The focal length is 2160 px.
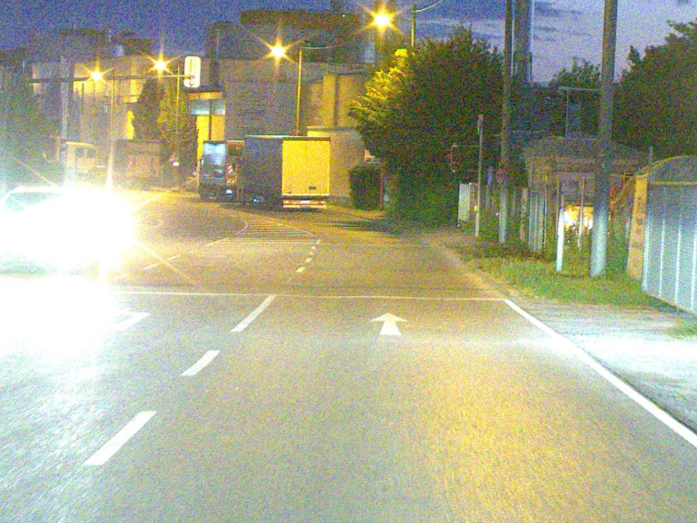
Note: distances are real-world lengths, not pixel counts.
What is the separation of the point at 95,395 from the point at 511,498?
5770mm

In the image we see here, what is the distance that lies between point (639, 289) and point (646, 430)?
19.3 m

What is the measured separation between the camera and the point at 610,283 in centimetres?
3500

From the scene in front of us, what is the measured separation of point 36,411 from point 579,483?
4.70 metres

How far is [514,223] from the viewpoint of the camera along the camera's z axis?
68427mm

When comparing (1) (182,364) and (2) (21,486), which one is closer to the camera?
(2) (21,486)

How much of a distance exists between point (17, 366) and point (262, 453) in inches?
253

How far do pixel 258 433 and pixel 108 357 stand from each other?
237 inches

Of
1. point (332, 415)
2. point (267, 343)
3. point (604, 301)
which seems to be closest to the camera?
point (332, 415)

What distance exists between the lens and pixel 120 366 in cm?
1924

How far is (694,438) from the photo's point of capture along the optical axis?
562 inches

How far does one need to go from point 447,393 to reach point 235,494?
237 inches

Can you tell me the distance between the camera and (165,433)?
45.3 feet

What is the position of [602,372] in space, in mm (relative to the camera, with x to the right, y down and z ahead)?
(2308, 999, 19660)

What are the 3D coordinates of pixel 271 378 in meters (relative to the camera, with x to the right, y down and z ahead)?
(-0.65, 0.98, 18.23)

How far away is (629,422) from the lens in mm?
15144

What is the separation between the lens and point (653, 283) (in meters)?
33.7

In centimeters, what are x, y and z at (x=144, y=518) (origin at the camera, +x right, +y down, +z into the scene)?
(-96, 120, 1024)

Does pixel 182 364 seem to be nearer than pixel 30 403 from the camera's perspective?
No

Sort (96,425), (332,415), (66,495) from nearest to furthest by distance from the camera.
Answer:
1. (66,495)
2. (96,425)
3. (332,415)

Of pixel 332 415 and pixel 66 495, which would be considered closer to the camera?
pixel 66 495

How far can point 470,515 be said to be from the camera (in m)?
10.5

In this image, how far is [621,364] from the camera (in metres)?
21.2
